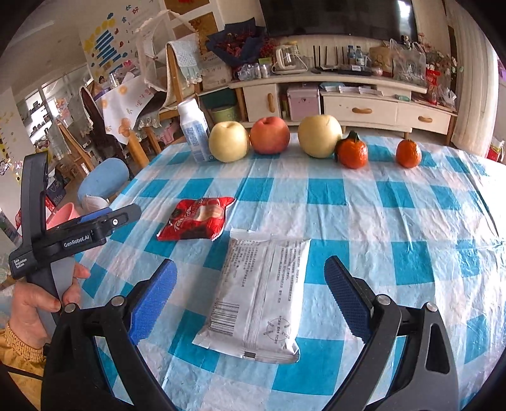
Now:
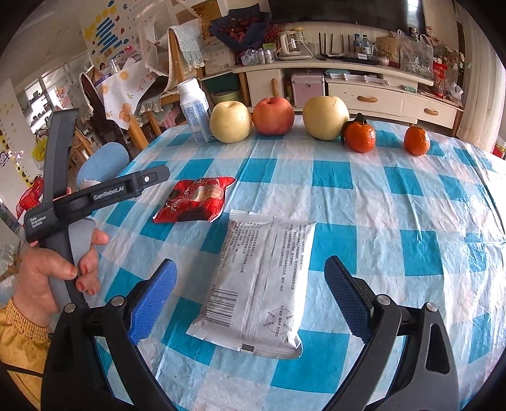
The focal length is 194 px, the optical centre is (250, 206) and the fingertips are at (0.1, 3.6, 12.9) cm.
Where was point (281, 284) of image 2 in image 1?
[279, 296]
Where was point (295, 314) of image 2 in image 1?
[292, 323]
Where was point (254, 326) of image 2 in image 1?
[255, 335]
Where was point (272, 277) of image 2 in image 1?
[270, 290]
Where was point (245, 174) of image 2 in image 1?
[244, 193]
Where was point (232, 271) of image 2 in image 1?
[234, 285]
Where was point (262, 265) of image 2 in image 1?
[261, 279]
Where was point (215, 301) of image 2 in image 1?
[219, 313]
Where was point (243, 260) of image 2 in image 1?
[244, 275]
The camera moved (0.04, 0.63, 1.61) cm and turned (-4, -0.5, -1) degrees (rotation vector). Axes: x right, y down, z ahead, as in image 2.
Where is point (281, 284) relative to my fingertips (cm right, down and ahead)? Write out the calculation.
In image 1: (279, 296)
Lens distortion: small
Corrected for the turn = (279, 296) rotated by (4, 0.5, 1) degrees = (278, 281)
Disparity in x = 278 − 281 = -3 px, too small to triangulate
Depth by eye ≈ 14.6 cm
Right of the camera ≈ 2.5 cm
Down from the camera ≈ 6.3 cm
From the fingertips = (right, down, depth) − fingertips = (2.5, 6.3, 14.6) − (0.1, 3.6, 12.9) = (2.4, 2.7, 1.7) cm
Would closing now pinch that exact spot? no
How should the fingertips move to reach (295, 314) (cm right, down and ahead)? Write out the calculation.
In image 1: (292, 323)
Lens distortion: too large to triangulate
Depth by eye ≈ 13.1 cm
Right of the camera ≈ 3.5 cm
Down from the camera ≈ 8.4 cm
From the fingertips = (right, down, depth) − fingertips = (3.5, 8.4, 13.1) − (0.1, 3.6, 12.9) = (3.4, 4.8, 0.2) cm
Would closing now pinch that exact spot? no
